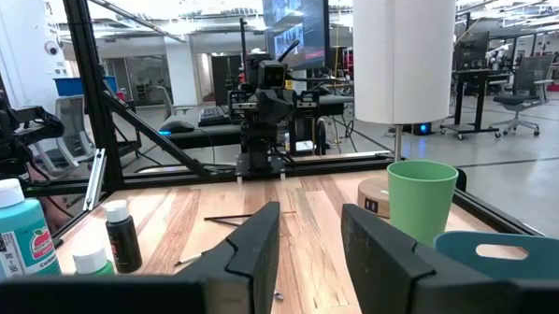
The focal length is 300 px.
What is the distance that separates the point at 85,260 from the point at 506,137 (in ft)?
16.489

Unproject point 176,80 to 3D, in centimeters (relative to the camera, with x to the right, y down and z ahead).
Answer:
(-149.7, -110.4, 443.8)

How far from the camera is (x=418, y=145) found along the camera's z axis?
3933mm

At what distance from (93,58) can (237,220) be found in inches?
18.82

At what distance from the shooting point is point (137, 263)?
0.423m

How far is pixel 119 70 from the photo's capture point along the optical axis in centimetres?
431.8

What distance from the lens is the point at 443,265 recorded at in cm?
6.2

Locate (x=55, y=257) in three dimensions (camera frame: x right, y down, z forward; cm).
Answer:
(-25.6, 11.5, 34.5)

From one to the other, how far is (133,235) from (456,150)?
3.994 meters

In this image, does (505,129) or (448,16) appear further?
(505,129)

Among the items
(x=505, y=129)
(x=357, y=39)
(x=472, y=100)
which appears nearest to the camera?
(x=357, y=39)

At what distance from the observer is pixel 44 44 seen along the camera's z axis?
10.678 feet

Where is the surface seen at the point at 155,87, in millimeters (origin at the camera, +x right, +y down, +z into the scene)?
(-1787, -1005, 4416)

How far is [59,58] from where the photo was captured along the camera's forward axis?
337.9cm

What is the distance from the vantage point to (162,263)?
1.415ft

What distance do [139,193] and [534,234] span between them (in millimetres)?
735

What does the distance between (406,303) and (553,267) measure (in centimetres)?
35.7

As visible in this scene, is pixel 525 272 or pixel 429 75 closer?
pixel 525 272

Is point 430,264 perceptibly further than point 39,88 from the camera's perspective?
No

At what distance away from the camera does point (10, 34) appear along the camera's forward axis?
302.7 cm

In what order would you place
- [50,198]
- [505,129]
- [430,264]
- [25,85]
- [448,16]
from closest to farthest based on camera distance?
[430,264]
[448,16]
[50,198]
[25,85]
[505,129]

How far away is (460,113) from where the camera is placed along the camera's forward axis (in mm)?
4352

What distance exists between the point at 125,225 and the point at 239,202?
0.803 ft
